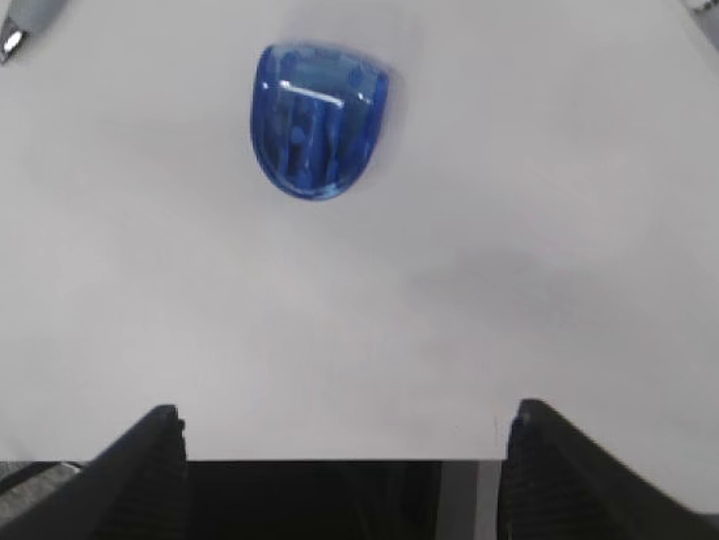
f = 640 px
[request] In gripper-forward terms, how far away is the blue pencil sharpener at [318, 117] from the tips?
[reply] 85 millimetres
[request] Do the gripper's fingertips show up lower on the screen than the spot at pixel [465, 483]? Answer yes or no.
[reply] no
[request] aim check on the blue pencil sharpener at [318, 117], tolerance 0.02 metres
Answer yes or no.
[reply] no
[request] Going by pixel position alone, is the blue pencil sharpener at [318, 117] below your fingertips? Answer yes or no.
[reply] no
